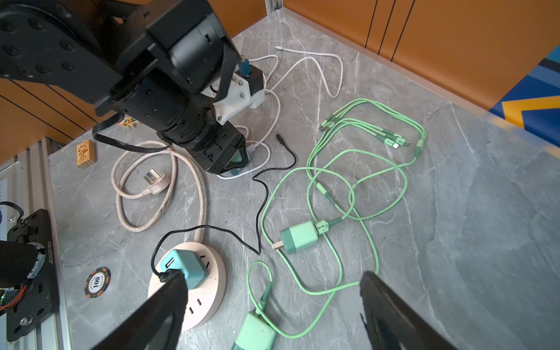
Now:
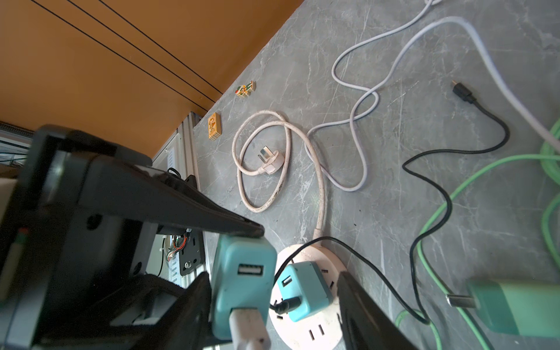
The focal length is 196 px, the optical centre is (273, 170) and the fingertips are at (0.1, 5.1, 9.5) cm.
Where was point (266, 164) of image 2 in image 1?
[152, 185]
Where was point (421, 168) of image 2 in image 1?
[262, 179]
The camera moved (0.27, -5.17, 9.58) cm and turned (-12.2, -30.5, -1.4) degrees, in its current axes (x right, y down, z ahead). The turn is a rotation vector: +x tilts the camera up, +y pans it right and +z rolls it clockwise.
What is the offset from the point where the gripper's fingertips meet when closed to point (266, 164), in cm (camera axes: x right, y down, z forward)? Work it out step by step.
Same point in image 1: (152, 185)
Lens distortion: small, but non-square pixels can throw off triangulation
Estimated depth ≈ 30.4 cm
Right of the camera = (x - centre x) × depth / focal length = (266 - 273) × 30.4 / 196 = -1.1 cm
Down from the camera = (y - centre y) × depth / focal length = (164 - 170) × 30.4 / 196 = -0.9 cm
Offset = (right, down, depth) - fingertips = (-1.1, -0.9, 30.4) - (0.1, 5.1, 9.5) = (-1.2, -6.0, 20.9) cm
Between the fingers? no
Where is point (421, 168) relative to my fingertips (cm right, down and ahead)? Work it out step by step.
Same point in image 1: (262, 179)
Lens distortion: small
Corrected for the turn = (262, 179) rotated by (12.2, 30.5, 1.4) degrees = (376, 135)
Parallax in x = 376 - 421 = -45 px
Pixels from centre = 376 - 273 = 103 px
Depth = (focal length × move right - pixels from centre × move ahead) / parallax = (196 × 0.27 - 103 × 9.58) / (-45) = (52.92 - 986.74) / (-45) = -933.82 / (-45) = 20.8 cm
Right of the camera = (x - centre x) × depth / focal length = (421 - 273) × 20.8 / 196 = 15.7 cm
Down from the camera = (y - centre y) × depth / focal length = (168 - 170) × 20.8 / 196 = -0.2 cm
Offset = (right, down, depth) - fingertips = (15.7, -0.2, 20.8) - (0.1, 5.1, 9.5) = (15.6, -5.3, 11.3) cm
Between the fingers? no
